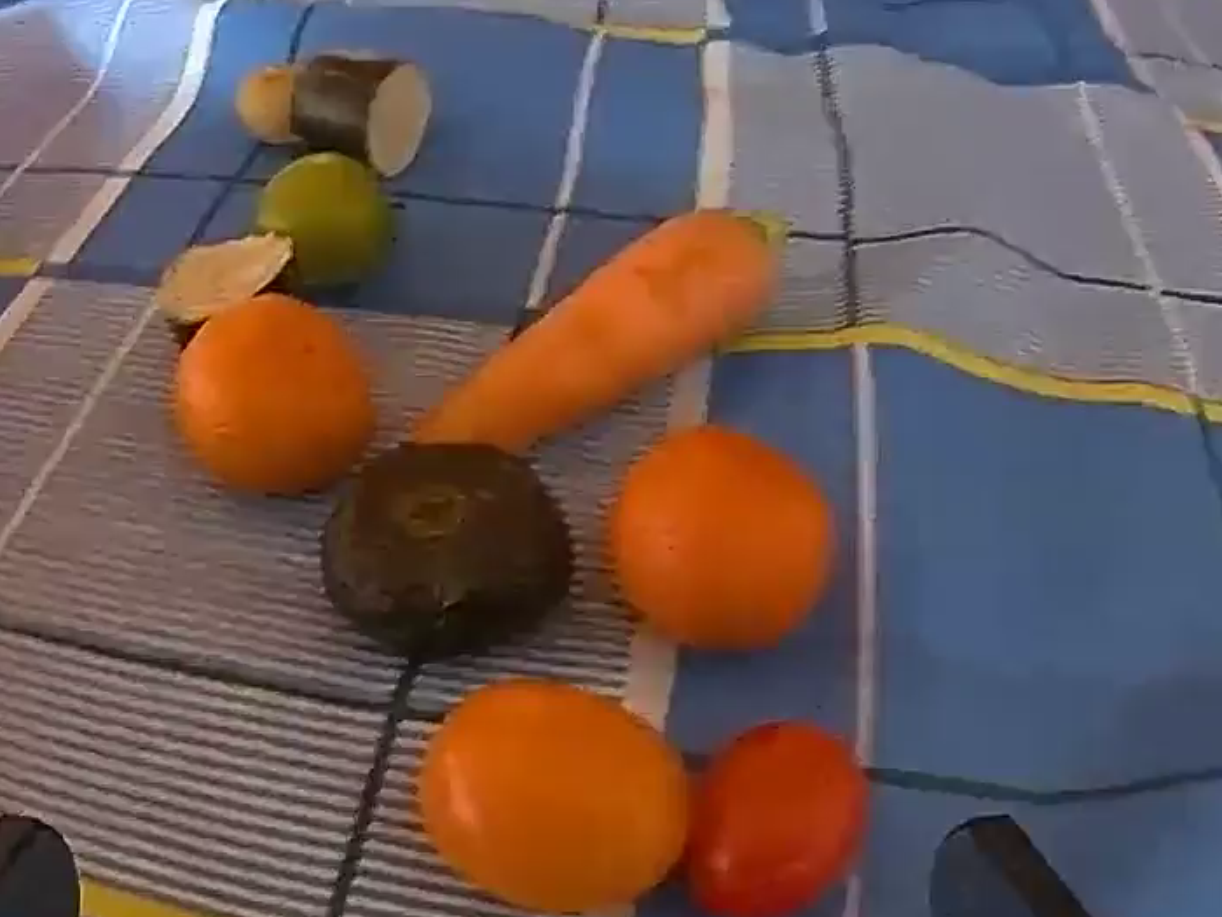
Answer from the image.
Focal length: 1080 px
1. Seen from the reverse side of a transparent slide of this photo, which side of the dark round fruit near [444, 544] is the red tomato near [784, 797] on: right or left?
left
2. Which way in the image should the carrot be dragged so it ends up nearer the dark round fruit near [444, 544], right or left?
left
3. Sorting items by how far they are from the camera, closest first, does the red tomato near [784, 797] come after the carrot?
no
